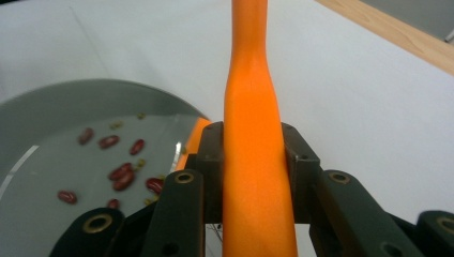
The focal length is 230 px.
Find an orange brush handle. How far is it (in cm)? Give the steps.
Location: (252, 161)
Endpoints: (224, 129), (281, 127)
Apparent size = sqrt((281 - 224)^2 + (129 - 127)^2) = 57 px
Real size: about 2.2 cm
Distance from the camera = focal length * real size / apparent size = 230 * 2.2 / 57 = 8.9 cm
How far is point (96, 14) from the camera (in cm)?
30.3
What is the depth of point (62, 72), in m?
0.241
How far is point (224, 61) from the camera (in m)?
0.254
